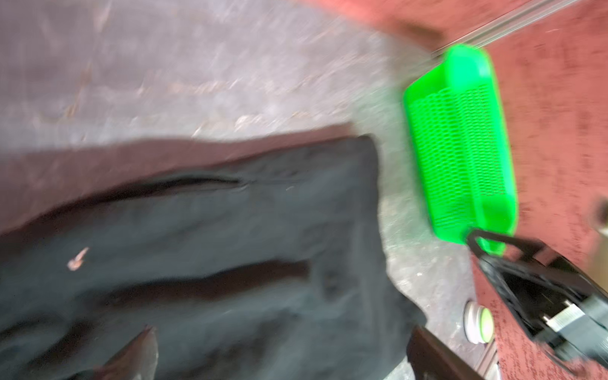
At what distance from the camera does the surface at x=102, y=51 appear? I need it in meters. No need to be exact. Roughly 0.20 meters from the viewpoint.
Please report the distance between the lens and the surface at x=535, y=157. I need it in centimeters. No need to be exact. Its depth is about 64 centimeters.
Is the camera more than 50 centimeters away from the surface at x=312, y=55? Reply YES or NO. NO
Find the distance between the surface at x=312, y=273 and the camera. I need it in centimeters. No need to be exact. I'd say 27 centimeters.
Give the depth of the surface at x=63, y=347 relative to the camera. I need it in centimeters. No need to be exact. Estimated at 14 centimeters.
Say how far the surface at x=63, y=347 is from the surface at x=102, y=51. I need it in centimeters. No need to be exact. Close to 21 centimeters.
